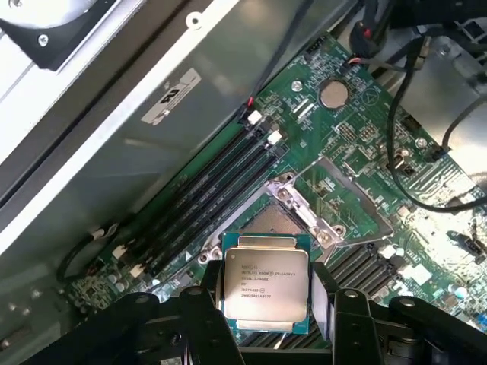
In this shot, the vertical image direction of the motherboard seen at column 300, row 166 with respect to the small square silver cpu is up.
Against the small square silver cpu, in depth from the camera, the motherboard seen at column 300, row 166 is farther.
